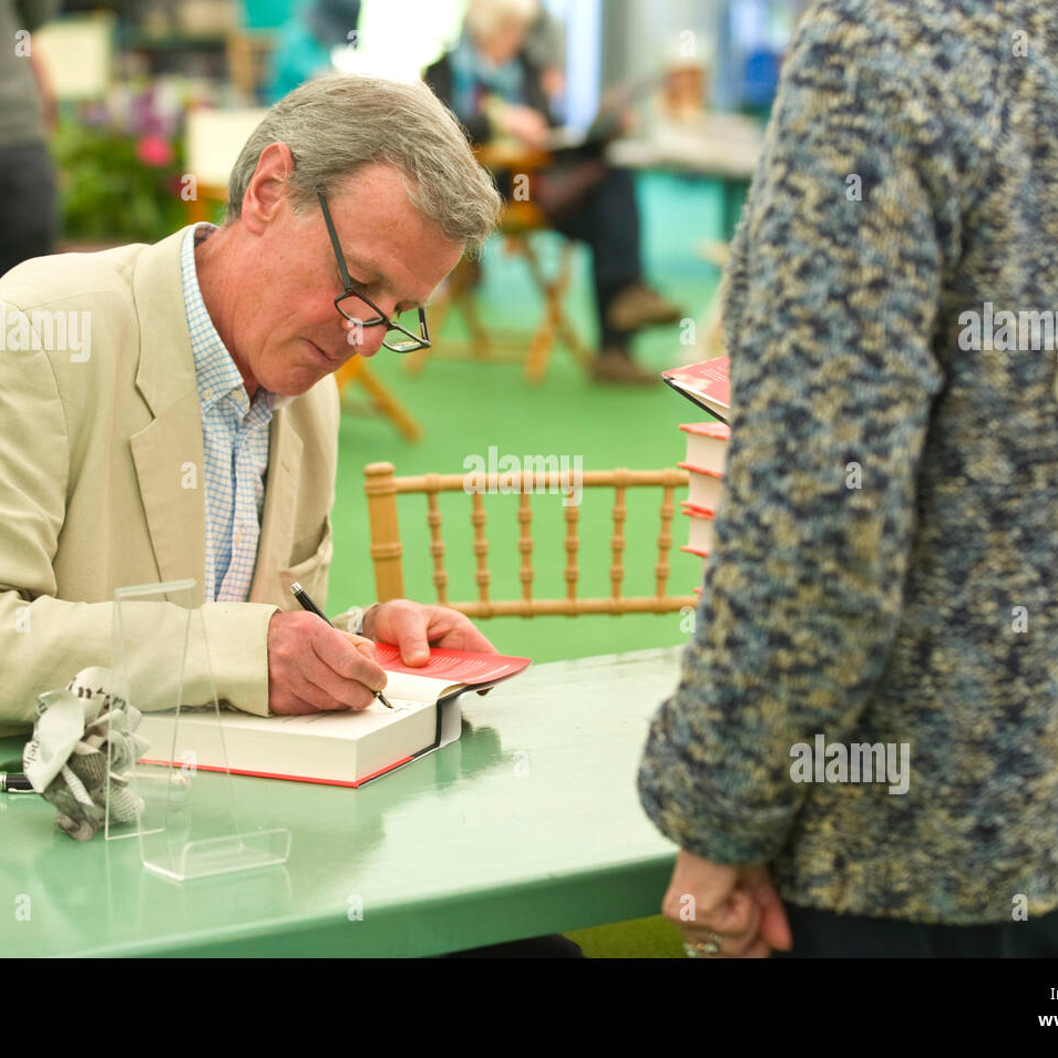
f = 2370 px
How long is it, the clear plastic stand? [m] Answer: I'd guess 0.22 m.
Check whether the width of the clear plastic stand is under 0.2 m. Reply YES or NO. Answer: YES
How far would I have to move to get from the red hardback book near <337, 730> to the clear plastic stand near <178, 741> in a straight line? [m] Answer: 0.12 m
